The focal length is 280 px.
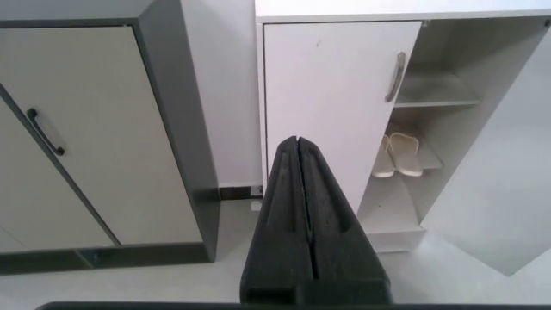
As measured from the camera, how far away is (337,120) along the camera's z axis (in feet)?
1.767

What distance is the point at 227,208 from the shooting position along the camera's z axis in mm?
1081

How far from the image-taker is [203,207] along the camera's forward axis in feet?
2.619

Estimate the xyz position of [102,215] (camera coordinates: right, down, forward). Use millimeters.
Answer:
(-431, 142, 716)

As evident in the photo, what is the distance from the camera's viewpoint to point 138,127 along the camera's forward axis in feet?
1.706

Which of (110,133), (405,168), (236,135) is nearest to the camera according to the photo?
(110,133)

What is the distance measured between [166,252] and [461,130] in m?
0.905

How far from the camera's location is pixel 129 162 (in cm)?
58.4

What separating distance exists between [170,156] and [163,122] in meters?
0.085

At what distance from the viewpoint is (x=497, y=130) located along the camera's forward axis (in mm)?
588

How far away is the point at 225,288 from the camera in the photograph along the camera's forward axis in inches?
34.91

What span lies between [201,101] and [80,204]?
401 mm

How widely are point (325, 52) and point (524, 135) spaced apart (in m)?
0.462

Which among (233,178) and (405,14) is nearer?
(405,14)

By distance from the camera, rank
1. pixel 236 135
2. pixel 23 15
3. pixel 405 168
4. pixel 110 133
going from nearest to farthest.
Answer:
pixel 23 15 → pixel 110 133 → pixel 405 168 → pixel 236 135

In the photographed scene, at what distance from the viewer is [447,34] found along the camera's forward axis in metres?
0.723

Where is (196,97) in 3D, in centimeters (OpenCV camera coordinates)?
(-20.3, -16.3, 75.6)

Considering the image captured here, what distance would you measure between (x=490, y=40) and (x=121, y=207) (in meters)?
0.909

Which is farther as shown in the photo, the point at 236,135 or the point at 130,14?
the point at 236,135

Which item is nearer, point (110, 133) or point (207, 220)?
point (110, 133)

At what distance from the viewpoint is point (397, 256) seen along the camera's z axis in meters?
0.961

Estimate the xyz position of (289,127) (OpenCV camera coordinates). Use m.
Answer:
(0.031, -0.059, 0.539)

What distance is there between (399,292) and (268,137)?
687 millimetres
